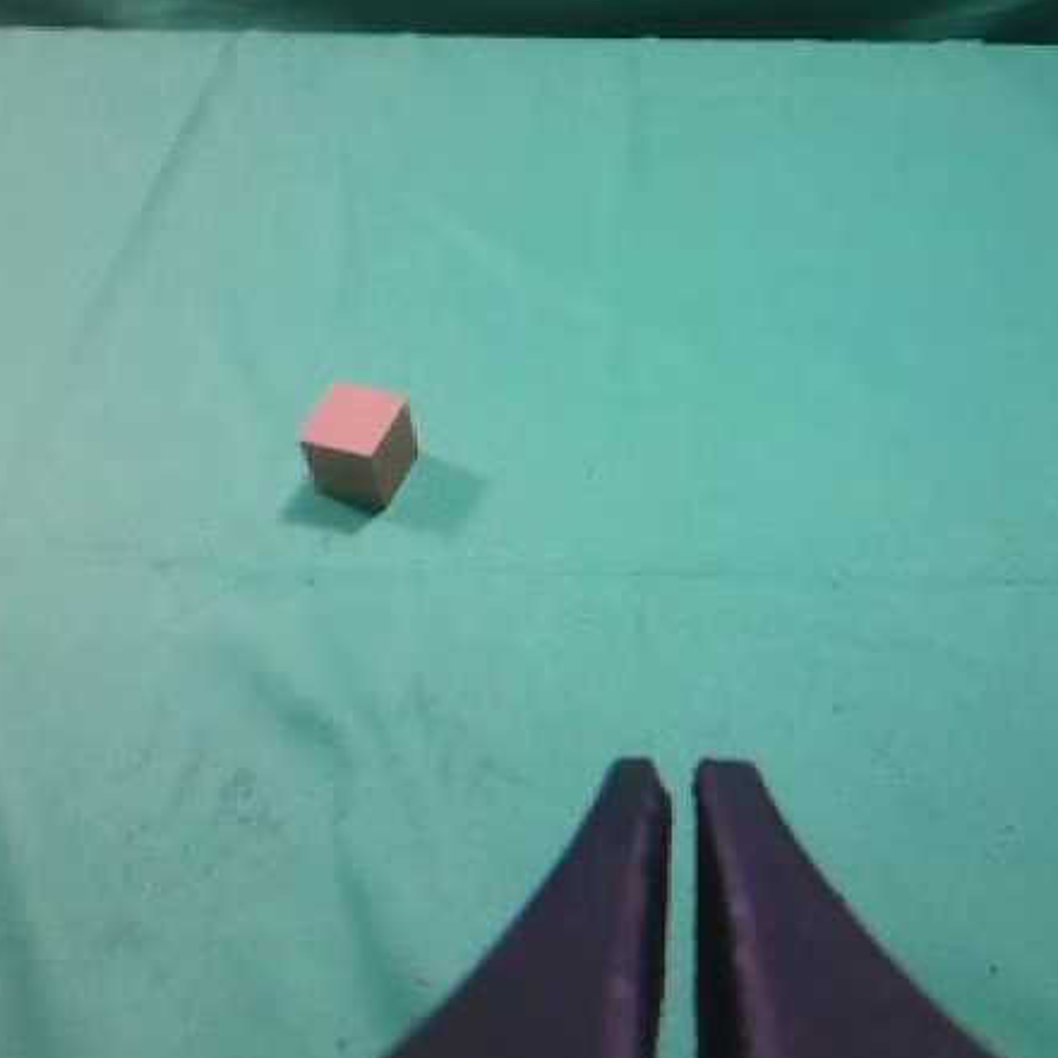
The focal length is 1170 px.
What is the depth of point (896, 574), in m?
0.426
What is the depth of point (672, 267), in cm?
56.6
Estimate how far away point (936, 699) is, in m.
0.387
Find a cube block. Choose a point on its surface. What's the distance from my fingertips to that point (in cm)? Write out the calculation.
Where the fingertips would meet: pixel (673, 760), depth ≈ 12.1 cm
Cube block: pixel (361, 437), depth ≈ 44.0 cm
Forward = object depth - fingertip depth = 44.0 - 12.1 = 31.9 cm
Right of the fingertips ≈ -12.0 cm
Down from the fingertips ≈ -5.4 cm
Straight-line distance = sqrt(forward^2 + right^2 + down^2) = sqrt(31.9^2 + (-12.0)^2 + (-5.4)^2) = 34.5 cm
